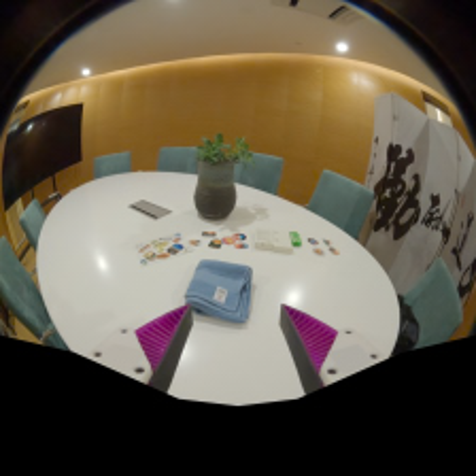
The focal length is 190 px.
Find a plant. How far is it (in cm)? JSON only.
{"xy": [213, 151], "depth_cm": 68.3}
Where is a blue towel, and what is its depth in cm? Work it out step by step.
Pixel: (222, 290)
Edges: (190, 283), (250, 295)
Apparent size = sqrt((250 - 190)^2 + (295 - 283)^2) = 61 px
Actual size: about 16.8 cm
Distance = focal length * actual size / apparent size = 190 * 16.8 / 61 = 52.3 cm
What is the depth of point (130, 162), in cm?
172.5
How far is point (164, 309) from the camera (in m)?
0.45
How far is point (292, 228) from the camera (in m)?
0.89
